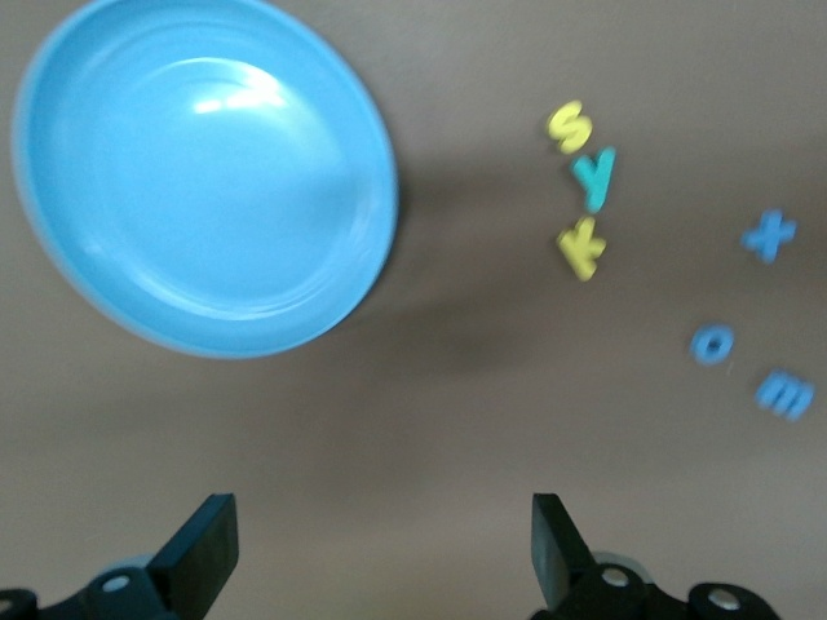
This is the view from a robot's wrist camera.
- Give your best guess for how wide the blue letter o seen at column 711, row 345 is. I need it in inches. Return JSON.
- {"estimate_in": 1.2}
